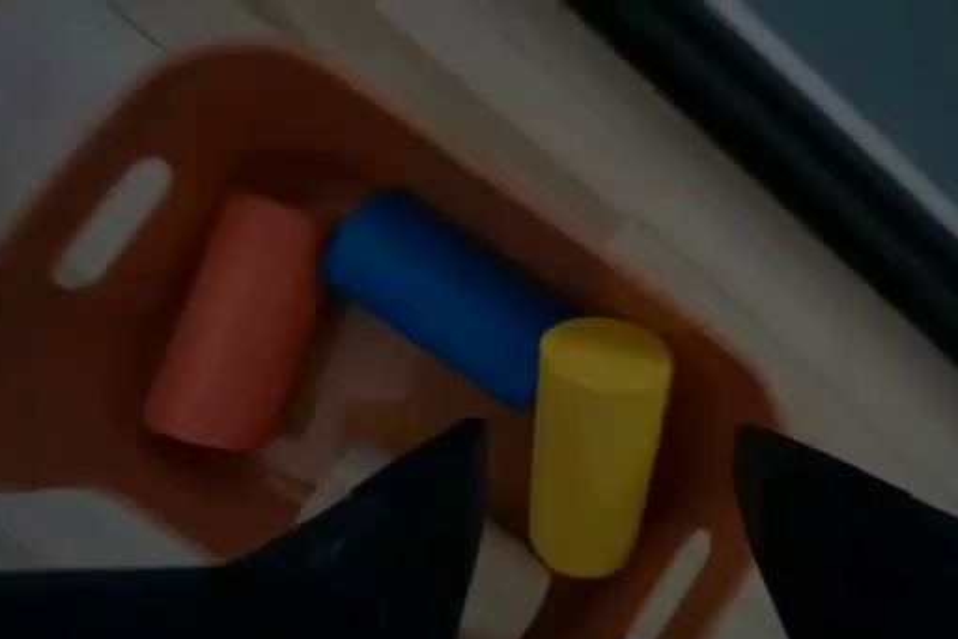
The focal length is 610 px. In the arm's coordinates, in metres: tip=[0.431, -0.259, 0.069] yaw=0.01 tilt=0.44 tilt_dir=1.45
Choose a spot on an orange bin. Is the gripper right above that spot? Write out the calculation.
Orange bin: at (258, 122)
Spot straight below the gripper: (603, 435)
Offset right in the image ≈ -0.078 m
Offset up in the image ≈ 0.070 m
Image right, in the arm's axes = (cos(yaw), sin(yaw)) = (cos(0.01), sin(0.01)) = (1.000, 0.010)
Image up, in the arm's axes = (-sin(yaw), cos(yaw)) = (-0.010, 1.000)
Move = offset right · image right + offset up · image up = -0.078 · (1.000, 0.010) + 0.070 · (-0.010, 1.000) = (-0.079, 0.069) m
Goal = tip + move = (0.431, -0.259) + (-0.079, 0.069) = (0.352, -0.190) m
Distance to move = √((-0.079)² + 0.069²) = 0.105 m
Lined up (within 0.02 m)? 0.105 ≥ 0.02, so no
